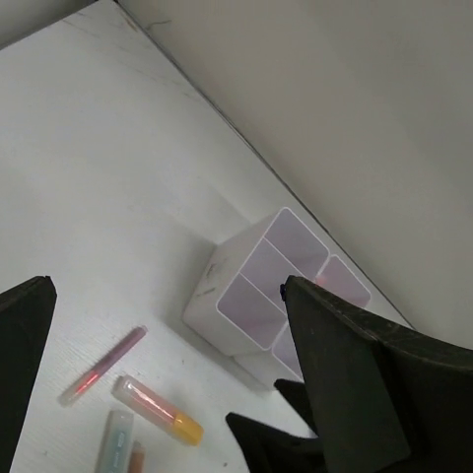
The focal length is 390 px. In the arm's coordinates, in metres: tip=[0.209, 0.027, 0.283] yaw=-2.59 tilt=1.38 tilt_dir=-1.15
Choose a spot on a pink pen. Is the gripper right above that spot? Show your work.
Pink pen: pixel (88, 379)
Going straight down, the gripper lands at: (3, 367)
Gap right in the picture ≈ 0.083 m
Gap up in the picture ≈ -0.006 m
Picture right, in the arm's axes = (cos(yaw), sin(yaw)) = (cos(-2.59), sin(-2.59)) = (-0.852, -0.524)
Picture up, in the arm's axes = (-sin(yaw), cos(yaw)) = (0.524, -0.852)
Move = gap right × picture right + gap up × picture up = 0.083 × (-0.852, -0.524) + (-0.006) × (0.524, -0.852) = (-0.074, -0.038) m
New position = tip + move = (0.209, 0.027) + (-0.074, -0.038) = (0.135, -0.011) m
Length of the move = √((-0.074)² + (-0.038)²) = 0.083 m
Lined up (within 0.02 m)? 0.083 ≥ 0.02, so no
